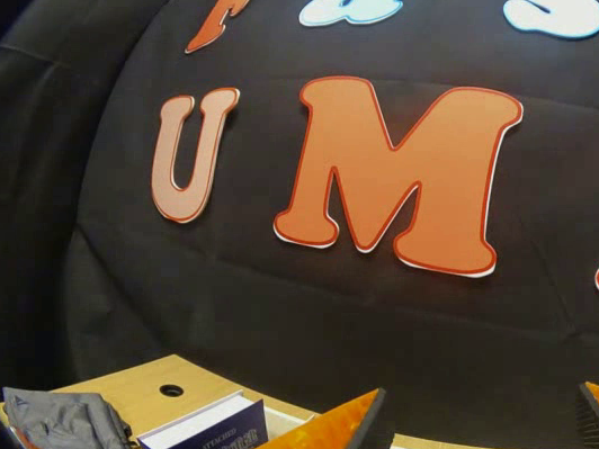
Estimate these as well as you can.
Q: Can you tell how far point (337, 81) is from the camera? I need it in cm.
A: 54.9 cm
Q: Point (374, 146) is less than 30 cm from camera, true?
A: no
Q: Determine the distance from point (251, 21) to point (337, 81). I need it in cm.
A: 35.2 cm
